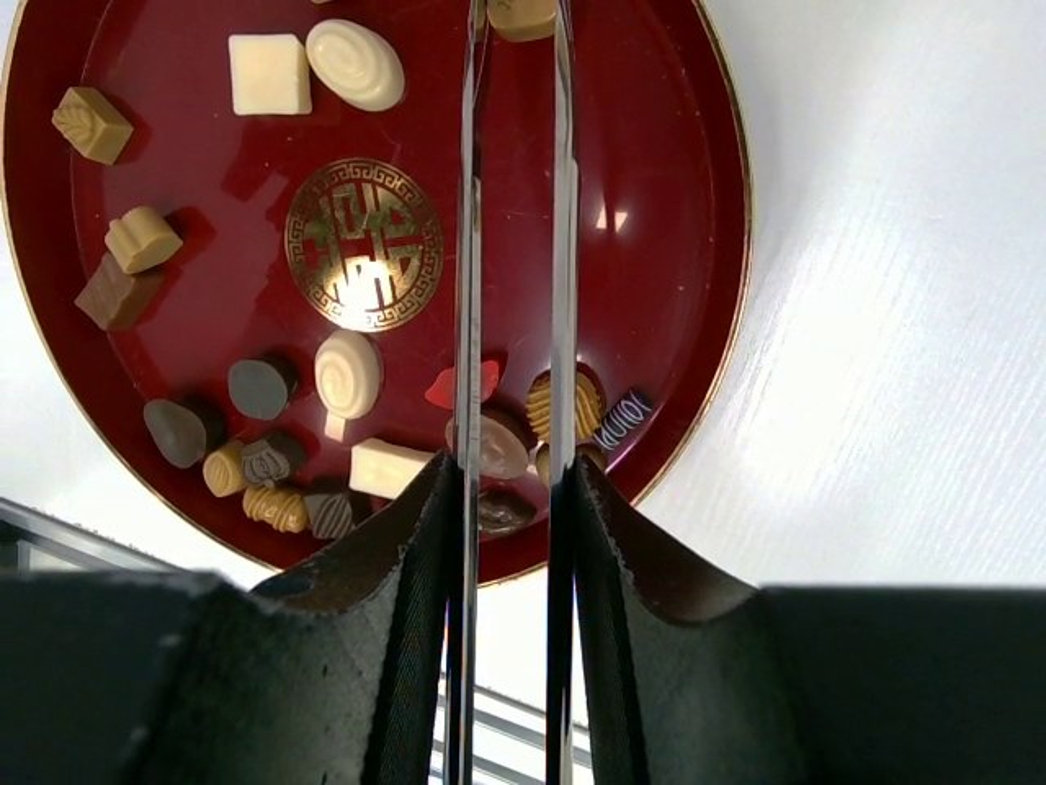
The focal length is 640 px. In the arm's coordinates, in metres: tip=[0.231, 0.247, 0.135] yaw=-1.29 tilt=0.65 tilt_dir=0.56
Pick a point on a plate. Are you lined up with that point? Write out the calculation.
Plate: pixel (662, 216)
Where the gripper would land, going straight down: (579, 366)
Offset right in the picture: about 0.030 m
Offset up in the picture: about 0.059 m
Picture right, in the arm's axes = (cos(yaw), sin(yaw)) = (cos(-1.29), sin(-1.29)) = (0.277, -0.961)
Picture up, in the arm's axes = (-sin(yaw), cos(yaw)) = (0.961, 0.277)
Move = offset right * picture right + offset up * picture up = 0.030 * (0.277, -0.961) + 0.059 * (0.961, 0.277) = (0.065, -0.012) m
New position = tip + move = (0.231, 0.247) + (0.065, -0.012) = (0.296, 0.235) m
Length of the move = sqrt(0.065^2 + (-0.012)^2) = 0.066 m
Lined up (within 0.02 m)? 0.066 >= 0.02, so no
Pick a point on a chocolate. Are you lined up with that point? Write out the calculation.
Chocolate: pixel (115, 298)
Where the gripper would land, going straight down: (579, 366)
Offset right in the picture: about -0.200 m
Offset up in the picture: about 0.024 m
Picture right, in the arm's axes = (cos(yaw), sin(yaw)) = (cos(-1.29), sin(-1.29)) = (0.277, -0.961)
Picture up, in the arm's axes = (-sin(yaw), cos(yaw)) = (0.961, 0.277)
Move = offset right * picture right + offset up * picture up = -0.200 * (0.277, -0.961) + 0.024 * (0.961, 0.277) = (-0.032, 0.199) m
New position = tip + move = (0.231, 0.247) + (-0.032, 0.199) = (0.199, 0.446) m
Length of the move = sqrt((-0.032)^2 + 0.199^2) = 0.202 m
Lined up (within 0.02 m)? 0.202 >= 0.02, so no
